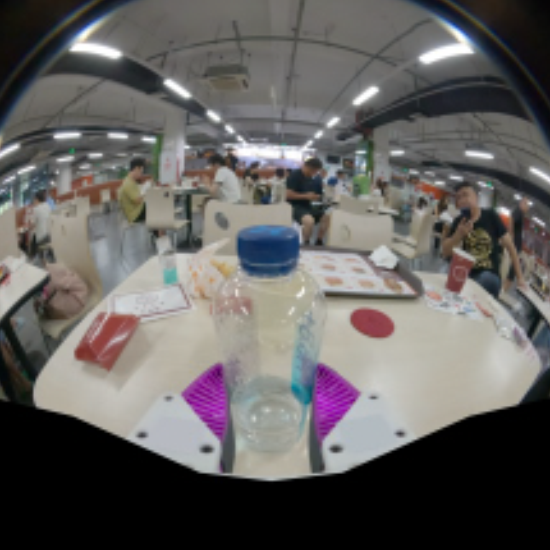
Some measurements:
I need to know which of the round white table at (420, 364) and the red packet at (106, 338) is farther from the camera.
The round white table, by depth.
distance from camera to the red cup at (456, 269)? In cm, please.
It's about 50.2 centimetres away.
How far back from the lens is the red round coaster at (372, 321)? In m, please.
I'd estimate 0.391 metres.
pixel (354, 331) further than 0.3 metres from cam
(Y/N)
Y
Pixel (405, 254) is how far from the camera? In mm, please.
I'd estimate 1880 millimetres.
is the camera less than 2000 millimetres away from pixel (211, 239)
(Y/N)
Y
